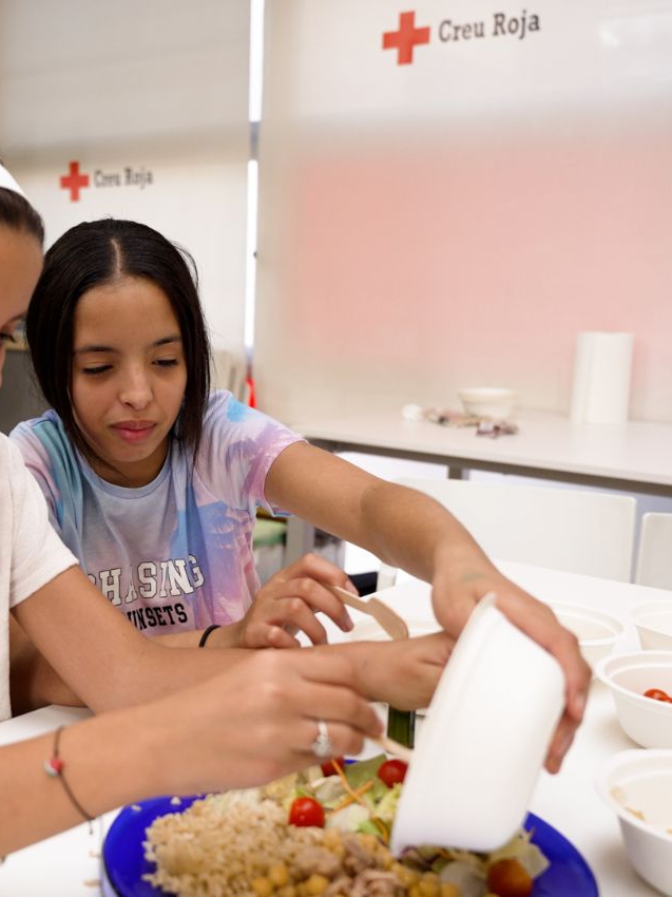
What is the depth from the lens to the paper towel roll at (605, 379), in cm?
308.6
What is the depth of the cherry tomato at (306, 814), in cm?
81.5
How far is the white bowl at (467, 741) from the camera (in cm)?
61.2
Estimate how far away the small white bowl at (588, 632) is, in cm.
129.1
